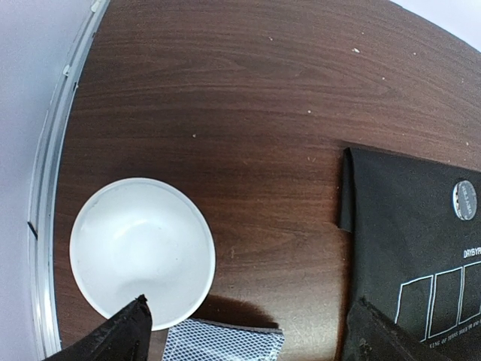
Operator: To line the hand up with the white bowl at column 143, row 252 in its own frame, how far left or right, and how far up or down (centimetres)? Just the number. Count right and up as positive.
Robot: -9.7, -5.5
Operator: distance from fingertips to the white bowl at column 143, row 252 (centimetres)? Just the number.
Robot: 15.1
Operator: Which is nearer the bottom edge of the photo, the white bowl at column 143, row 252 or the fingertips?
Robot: the fingertips
